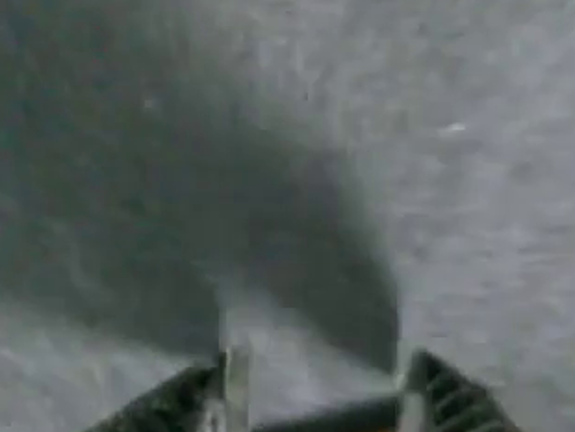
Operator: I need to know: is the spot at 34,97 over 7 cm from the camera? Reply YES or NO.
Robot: YES
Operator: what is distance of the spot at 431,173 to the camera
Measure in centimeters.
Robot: 11.8 cm
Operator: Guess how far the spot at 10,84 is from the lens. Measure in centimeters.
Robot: 11.6 cm
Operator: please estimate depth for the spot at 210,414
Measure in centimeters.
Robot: 11.3 cm
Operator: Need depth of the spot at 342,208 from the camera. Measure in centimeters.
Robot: 12.1 cm
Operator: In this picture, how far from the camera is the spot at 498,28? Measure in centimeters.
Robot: 10.9 cm
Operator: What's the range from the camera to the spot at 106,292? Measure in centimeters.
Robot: 12.8 cm
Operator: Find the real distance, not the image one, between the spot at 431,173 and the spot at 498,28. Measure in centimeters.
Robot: 2.1 cm
